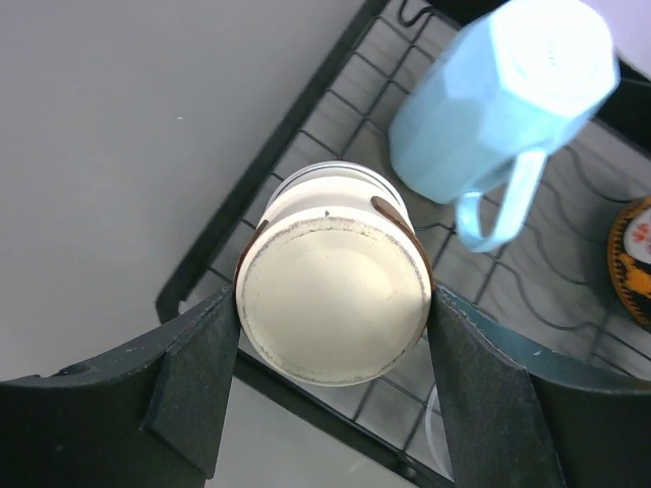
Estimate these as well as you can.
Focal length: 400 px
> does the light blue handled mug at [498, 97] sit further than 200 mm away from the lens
no
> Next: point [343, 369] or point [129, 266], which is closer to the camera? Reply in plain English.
Point [343, 369], by the look of it.
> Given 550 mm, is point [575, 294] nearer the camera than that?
yes
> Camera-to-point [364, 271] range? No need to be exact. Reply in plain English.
Around 128 mm.
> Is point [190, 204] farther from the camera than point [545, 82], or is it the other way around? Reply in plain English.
I think point [190, 204].
